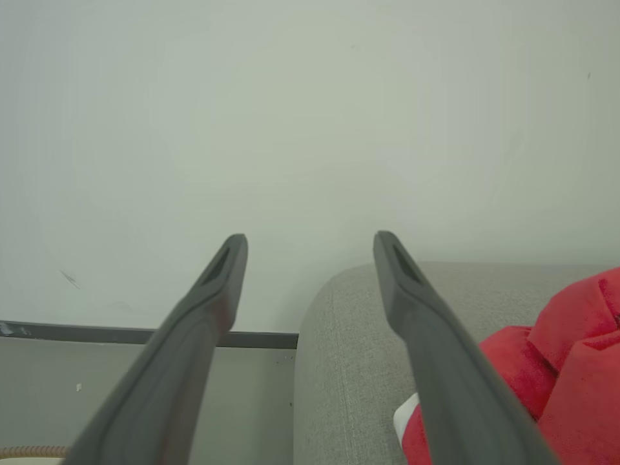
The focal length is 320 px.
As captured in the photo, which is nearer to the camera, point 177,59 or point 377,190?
point 177,59

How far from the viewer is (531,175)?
1.631ft

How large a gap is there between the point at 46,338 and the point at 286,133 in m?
0.701

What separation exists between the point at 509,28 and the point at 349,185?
0.911 feet

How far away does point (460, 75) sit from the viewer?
16.55 inches

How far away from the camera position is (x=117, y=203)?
0.510m

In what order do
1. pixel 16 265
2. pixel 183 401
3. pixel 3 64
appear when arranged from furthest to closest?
pixel 16 265, pixel 3 64, pixel 183 401

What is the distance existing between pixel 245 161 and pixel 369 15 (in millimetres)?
250

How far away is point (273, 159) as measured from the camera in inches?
18.85

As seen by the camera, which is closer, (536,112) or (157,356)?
(157,356)

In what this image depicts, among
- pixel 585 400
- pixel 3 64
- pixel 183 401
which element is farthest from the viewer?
pixel 3 64

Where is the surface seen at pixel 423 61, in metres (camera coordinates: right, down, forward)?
(0.145, -0.220, 0.411)

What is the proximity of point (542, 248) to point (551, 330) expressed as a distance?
472 millimetres

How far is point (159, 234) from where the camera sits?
0.544m

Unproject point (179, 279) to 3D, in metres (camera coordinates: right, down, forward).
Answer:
(-0.250, 0.090, 0.597)

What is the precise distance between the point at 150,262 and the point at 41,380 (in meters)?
0.336

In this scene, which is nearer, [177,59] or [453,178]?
[177,59]

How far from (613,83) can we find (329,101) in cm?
38.0

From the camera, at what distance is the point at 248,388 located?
24.55 inches

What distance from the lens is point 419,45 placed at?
0.401 m

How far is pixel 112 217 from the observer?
1.717 ft

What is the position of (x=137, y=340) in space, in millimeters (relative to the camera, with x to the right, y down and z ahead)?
(-376, 236, 675)

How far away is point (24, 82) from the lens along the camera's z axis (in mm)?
409
